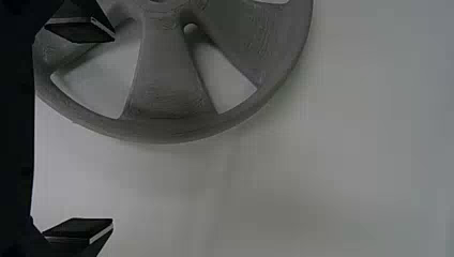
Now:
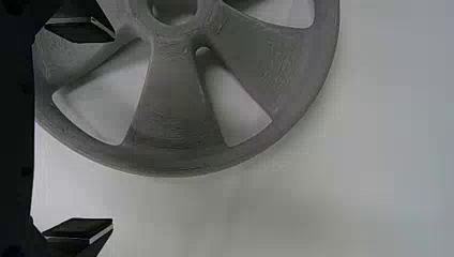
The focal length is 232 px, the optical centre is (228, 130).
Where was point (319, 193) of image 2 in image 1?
[304, 155]
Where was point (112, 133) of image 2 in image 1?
[110, 109]
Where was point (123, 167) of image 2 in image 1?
[123, 135]
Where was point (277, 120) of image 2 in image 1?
[262, 88]
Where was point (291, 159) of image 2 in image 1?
[277, 125]
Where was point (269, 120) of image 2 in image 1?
[254, 89]
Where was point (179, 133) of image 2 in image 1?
[173, 104]
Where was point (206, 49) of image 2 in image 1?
[193, 27]
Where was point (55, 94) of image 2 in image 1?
[52, 76]
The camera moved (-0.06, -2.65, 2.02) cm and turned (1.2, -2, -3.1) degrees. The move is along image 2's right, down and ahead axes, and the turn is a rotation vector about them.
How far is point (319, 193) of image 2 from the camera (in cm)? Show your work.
Same point in image 1: (304, 155)
Lens distortion: small
With the camera's turn undone = (304, 155) rotated by (-1.2, 2, 3.1) degrees = (312, 165)
Parallax in y = 165 - 193 = -28 px
Pixels from centre = 165 - 130 = 35 px
Depth = (focal length * move down - pixels from centre * move ahead) / parallax = (232 * (-2.65) - 35 * 2.02) / (-28) = (-614.8 - 70.7) / (-28) = -685.5 / (-28) = 24.5 cm
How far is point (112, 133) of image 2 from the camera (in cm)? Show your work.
Same point in image 1: (110, 109)
Lens distortion: small
With the camera's turn undone = (110, 109) rotated by (-1.2, 2, 3.1) degrees = (121, 108)
Parallax in y = 108 - 133 = -25 px
Pixels from centre = 108 - 130 = -22 px
Depth = (focal length * move down - pixels from centre * move ahead) / parallax = (232 * (-2.65) - (-22) * 2.02) / (-25) = (-614.8 - (-44.44)) / (-25) = -570.36 / (-25) = 22.8 cm
